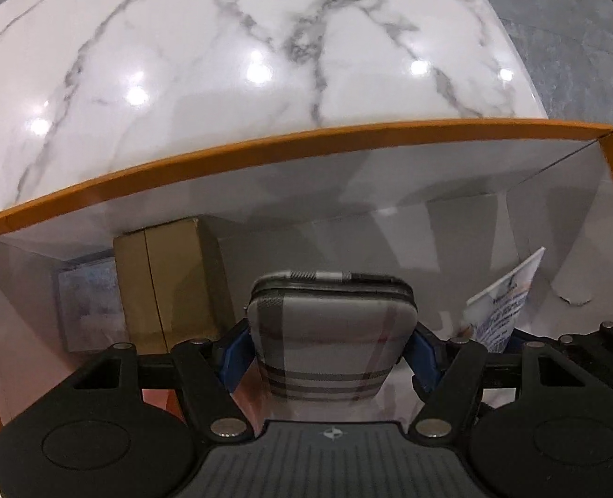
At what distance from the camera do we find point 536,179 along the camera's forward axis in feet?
0.60

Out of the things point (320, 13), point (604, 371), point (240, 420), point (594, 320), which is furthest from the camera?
point (320, 13)

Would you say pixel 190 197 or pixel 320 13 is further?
pixel 320 13

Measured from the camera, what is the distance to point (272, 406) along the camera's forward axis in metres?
0.13

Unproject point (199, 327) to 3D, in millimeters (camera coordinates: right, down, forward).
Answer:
(-46, 33, 141)

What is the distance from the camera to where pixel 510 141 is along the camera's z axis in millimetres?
123

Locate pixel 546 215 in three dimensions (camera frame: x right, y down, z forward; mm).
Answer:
(150, -21, 181)

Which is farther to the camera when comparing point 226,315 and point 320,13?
point 320,13

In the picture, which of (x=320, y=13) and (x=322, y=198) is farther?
(x=320, y=13)

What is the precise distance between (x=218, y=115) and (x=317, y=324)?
16.9 centimetres

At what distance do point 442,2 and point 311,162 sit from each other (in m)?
0.28

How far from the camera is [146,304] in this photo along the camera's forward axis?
14.0 cm

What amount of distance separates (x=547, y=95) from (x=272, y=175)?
1019 millimetres

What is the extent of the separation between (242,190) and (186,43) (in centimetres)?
18.3

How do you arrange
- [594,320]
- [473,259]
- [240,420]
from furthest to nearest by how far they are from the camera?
[473,259] → [594,320] → [240,420]

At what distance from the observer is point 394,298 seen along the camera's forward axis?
4.27 inches

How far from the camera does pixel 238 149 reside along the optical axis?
0.319ft

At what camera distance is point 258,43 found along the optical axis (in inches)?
9.12

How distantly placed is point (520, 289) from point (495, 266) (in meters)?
0.09

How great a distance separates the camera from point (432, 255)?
0.21m

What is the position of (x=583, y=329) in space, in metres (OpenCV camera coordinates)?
(0.163, 0.049, 0.156)

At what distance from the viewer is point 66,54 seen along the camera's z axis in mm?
219
